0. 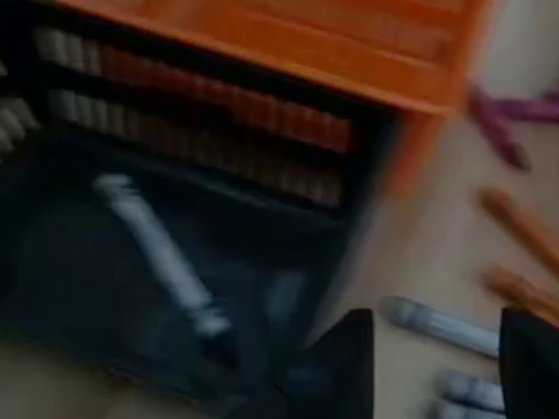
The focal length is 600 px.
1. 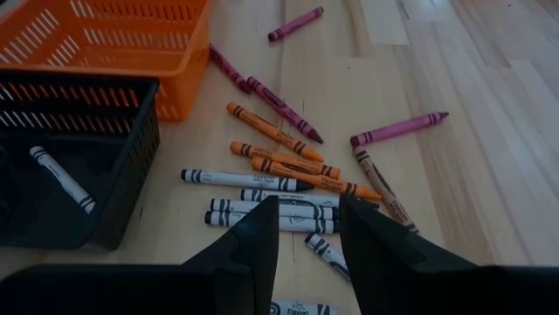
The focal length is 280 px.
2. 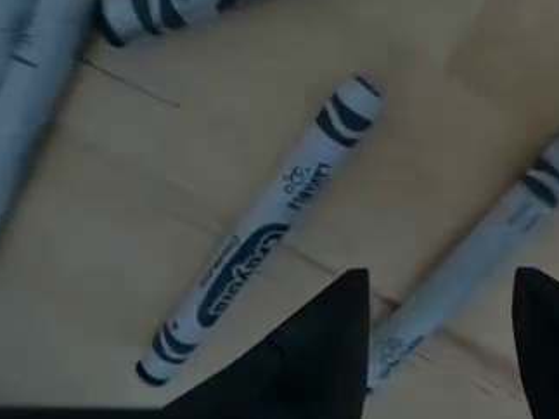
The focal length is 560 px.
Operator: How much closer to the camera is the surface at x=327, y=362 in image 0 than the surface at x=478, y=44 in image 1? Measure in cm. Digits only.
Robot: 22.4
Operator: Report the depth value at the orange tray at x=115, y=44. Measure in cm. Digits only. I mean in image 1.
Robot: 28.0
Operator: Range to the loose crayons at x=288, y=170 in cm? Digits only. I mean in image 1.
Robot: 20.0
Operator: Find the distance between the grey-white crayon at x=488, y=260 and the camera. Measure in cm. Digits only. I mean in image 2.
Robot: 10.6
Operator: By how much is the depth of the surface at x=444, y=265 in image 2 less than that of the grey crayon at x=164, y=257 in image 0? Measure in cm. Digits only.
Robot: 10.1
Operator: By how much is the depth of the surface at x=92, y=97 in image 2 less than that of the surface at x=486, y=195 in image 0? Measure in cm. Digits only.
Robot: 12.6
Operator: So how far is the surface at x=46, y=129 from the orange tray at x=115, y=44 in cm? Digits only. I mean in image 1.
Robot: 11.2
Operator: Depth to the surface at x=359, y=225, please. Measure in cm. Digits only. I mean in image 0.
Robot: 16.9
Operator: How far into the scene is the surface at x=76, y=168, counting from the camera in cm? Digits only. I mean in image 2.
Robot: 11.7
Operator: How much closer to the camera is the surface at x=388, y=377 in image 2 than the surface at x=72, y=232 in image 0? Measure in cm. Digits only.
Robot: 10.3
